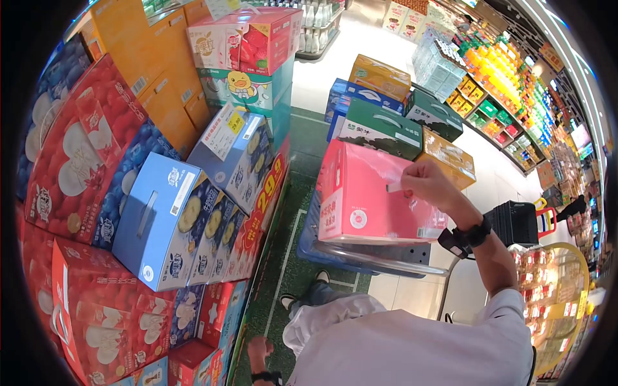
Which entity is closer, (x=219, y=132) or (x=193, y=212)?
(x=193, y=212)

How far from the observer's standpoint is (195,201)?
0.35m

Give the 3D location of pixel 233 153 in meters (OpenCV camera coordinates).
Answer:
(-0.237, -0.132, 0.513)

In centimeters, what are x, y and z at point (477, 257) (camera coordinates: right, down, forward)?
(29.5, 10.6, 26.5)

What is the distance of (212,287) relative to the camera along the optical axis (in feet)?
2.12

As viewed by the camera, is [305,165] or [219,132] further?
[305,165]

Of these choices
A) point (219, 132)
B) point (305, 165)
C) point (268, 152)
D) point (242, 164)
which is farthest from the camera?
point (305, 165)

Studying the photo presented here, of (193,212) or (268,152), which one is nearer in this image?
(193,212)

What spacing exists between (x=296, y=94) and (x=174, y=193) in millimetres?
1874

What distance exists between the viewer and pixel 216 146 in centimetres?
46.3

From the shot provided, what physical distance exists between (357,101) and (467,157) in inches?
19.89

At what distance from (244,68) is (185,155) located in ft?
1.21

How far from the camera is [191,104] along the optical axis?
19.24 inches

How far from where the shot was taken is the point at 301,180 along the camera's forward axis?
1.59 m

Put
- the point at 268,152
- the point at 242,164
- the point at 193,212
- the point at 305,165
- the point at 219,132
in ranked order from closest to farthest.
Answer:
the point at 193,212
the point at 219,132
the point at 242,164
the point at 268,152
the point at 305,165

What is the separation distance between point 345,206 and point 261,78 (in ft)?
1.31

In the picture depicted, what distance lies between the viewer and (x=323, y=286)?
1144 mm

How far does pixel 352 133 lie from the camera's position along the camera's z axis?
1.964 feet

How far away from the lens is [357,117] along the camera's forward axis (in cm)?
56.7

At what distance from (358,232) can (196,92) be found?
637 mm

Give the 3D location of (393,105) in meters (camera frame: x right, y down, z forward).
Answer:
(0.340, -0.424, 0.769)

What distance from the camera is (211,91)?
509 mm

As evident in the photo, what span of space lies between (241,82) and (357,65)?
19.50 inches
